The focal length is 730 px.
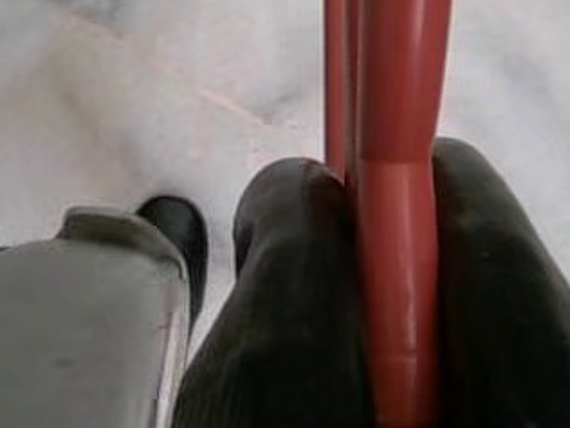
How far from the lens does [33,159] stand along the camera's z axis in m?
0.61

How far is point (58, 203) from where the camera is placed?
2.015ft

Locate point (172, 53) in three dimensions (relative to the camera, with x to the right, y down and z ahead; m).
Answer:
(-0.097, -0.137, 0.608)

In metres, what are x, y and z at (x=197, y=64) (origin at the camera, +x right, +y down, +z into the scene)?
(-0.075, -0.128, 0.610)

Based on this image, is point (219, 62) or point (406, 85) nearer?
point (406, 85)

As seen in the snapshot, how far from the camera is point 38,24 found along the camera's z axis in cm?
59.7

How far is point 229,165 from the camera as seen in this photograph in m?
0.62

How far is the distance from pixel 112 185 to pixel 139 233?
1.077 ft

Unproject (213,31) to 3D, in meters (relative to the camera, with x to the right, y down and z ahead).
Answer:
(-0.061, -0.155, 0.608)

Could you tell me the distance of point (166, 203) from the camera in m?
0.61

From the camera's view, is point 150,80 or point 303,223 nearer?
point 303,223

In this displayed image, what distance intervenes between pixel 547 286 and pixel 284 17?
0.57 meters

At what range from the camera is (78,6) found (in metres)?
0.60

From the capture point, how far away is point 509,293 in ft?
0.20

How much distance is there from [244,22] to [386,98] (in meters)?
0.56

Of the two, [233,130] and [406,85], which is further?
[233,130]

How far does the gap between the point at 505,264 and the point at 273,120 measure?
562 millimetres

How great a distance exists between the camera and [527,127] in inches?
25.34

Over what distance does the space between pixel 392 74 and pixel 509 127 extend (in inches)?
24.00

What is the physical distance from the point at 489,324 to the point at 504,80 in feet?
2.02

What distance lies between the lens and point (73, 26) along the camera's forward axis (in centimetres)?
59.9
